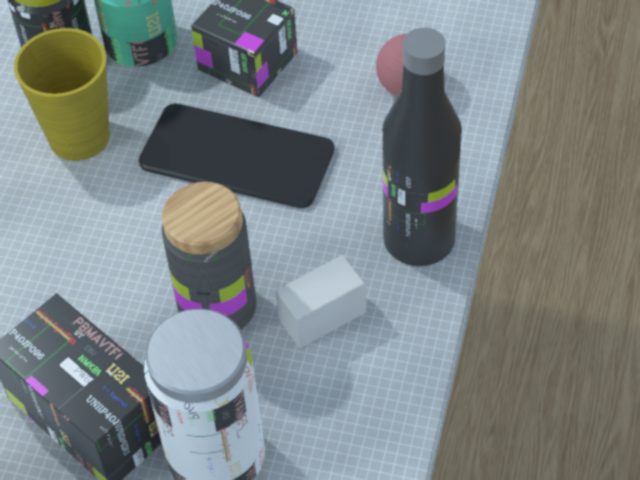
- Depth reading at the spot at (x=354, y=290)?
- About 1165 mm
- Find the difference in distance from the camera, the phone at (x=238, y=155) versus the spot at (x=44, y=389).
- About 207 mm
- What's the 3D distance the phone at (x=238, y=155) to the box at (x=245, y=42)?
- About 99 mm
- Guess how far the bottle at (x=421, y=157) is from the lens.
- About 1112 mm
